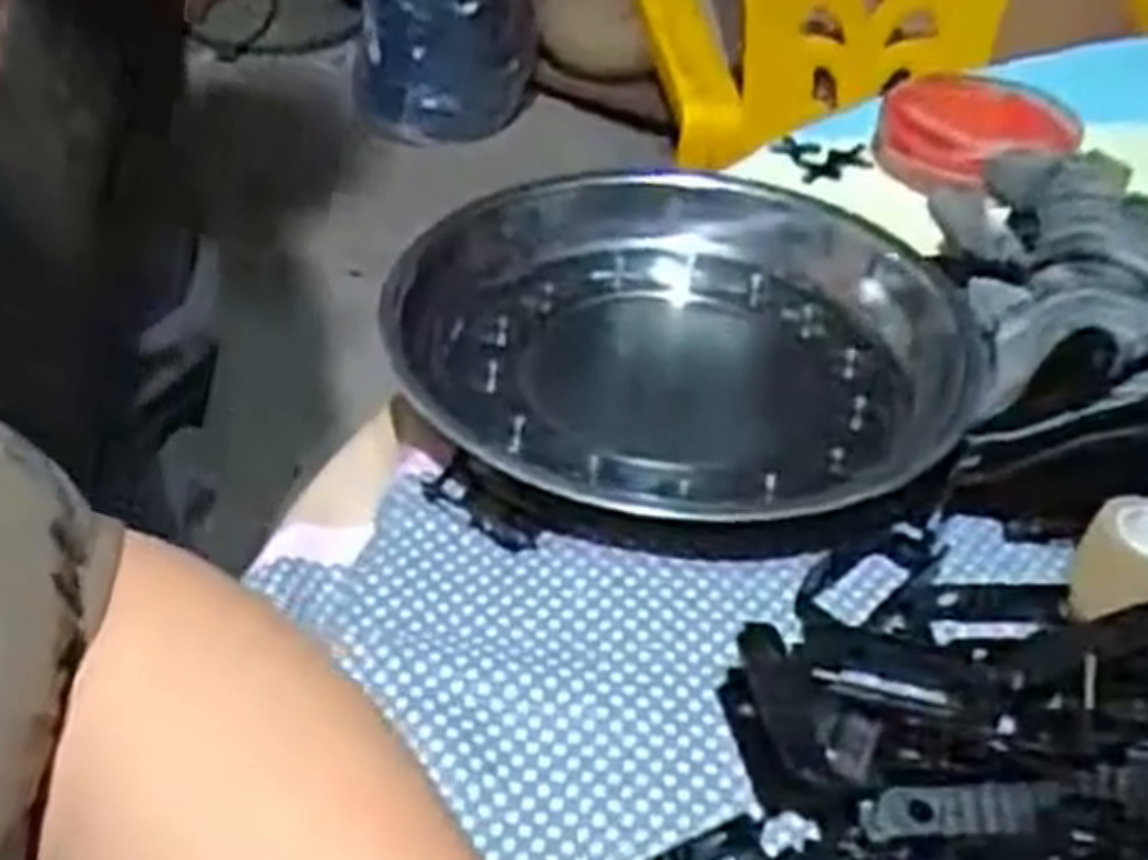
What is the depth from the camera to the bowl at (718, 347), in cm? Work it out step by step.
Edges: (383, 347), (987, 351)
Actual span across the line of sight ~ 19.6 cm
Span in the image = sqrt((987 - 383)**2 + (351 - 347)**2) = 604 px
Focal length ~ 1400 px
Distance = focal length * actual span / span in the image = 1400 * 19.6 / 604 = 45.4 cm
